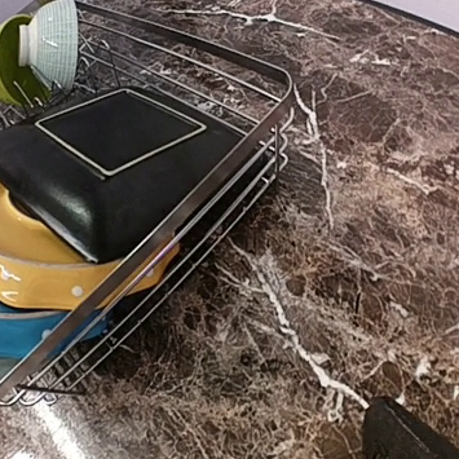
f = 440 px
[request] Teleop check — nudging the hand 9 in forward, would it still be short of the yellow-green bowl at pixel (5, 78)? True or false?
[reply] true
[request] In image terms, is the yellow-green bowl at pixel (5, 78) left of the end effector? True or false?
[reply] true
